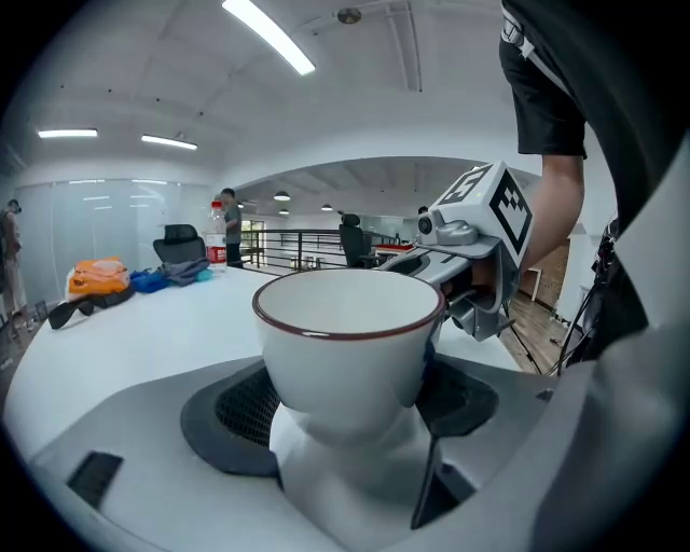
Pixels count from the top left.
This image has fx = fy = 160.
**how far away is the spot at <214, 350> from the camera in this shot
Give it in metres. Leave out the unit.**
0.15

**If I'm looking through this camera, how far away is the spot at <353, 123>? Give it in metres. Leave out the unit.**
2.16

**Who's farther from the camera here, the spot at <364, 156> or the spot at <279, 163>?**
spot at <279, 163>

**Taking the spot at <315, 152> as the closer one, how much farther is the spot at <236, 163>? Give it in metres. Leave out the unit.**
0.77

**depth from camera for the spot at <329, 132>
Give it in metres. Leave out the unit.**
2.34

